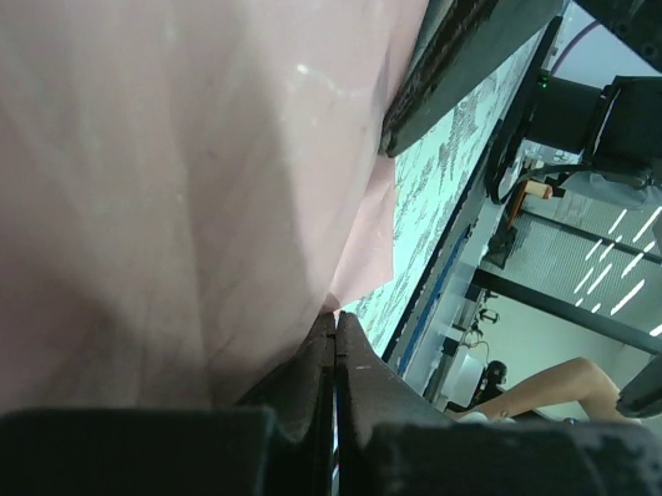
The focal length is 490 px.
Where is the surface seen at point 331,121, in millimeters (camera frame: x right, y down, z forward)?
(0, -26, 100)

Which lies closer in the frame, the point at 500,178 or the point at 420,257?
the point at 420,257

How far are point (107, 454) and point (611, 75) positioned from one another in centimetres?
89.1

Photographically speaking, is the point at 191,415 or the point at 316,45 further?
the point at 316,45

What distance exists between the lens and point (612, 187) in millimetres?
442

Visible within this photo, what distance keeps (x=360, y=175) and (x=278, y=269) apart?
0.038 metres

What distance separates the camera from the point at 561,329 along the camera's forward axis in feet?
13.059

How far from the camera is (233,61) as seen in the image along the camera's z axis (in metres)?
0.066

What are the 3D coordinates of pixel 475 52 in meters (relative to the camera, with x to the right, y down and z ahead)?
(0.036, -0.049, 0.122)

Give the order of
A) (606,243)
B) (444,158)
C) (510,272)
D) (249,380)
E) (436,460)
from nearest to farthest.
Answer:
(436,460), (249,380), (444,158), (606,243), (510,272)

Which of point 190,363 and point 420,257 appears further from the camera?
point 420,257

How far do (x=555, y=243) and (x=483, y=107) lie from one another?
13.439 ft

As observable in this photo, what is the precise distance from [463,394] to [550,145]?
75.2cm

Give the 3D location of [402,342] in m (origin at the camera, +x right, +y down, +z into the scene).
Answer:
(0.051, 0.067, 0.346)

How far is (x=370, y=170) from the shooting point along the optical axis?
0.136m

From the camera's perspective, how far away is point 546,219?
399.5 centimetres

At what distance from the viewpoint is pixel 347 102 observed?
10.4cm

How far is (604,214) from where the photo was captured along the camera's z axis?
12.443 ft

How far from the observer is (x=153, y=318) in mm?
72

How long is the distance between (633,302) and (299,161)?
14.712ft

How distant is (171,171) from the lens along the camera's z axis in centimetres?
6.4

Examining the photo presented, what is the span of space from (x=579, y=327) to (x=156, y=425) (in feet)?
14.772

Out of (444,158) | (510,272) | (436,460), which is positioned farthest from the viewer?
(510,272)
